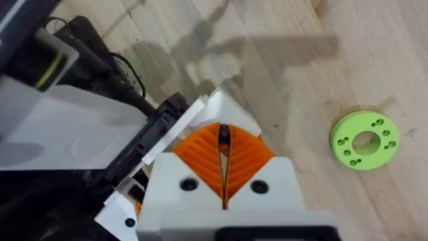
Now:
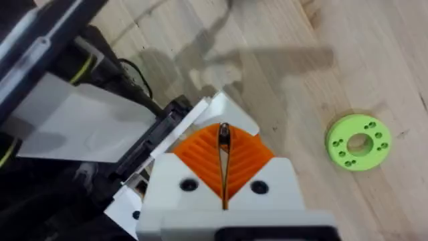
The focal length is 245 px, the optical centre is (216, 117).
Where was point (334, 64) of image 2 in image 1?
[339, 56]
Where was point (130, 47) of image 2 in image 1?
[123, 39]
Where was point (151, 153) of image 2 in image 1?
[142, 158]
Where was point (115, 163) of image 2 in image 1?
[104, 169]
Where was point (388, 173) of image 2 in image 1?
[394, 172]
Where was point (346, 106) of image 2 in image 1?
[352, 102]
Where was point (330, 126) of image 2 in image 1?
[334, 123]
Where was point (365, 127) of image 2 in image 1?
[372, 124]
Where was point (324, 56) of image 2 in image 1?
[329, 47]
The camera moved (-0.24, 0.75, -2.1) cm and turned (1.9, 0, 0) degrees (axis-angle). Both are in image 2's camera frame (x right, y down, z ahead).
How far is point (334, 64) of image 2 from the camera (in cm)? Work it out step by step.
In image 1: (339, 56)
Lens distortion: small
Corrected for the turn = (339, 56) rotated by (-1.9, 0, 0) degrees = (338, 65)
Disparity in x = 338 - 334 = 4 px, too small to triangulate
Estimated depth ≈ 36.6 cm
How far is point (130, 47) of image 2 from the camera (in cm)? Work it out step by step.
In image 1: (123, 39)
Lens distortion: small
Corrected for the turn = (123, 39) rotated by (-1.9, 0, 0) degrees = (124, 48)
Disparity in x = 124 - 130 = -6 px, too small to triangulate
Estimated depth ≈ 39.3 cm
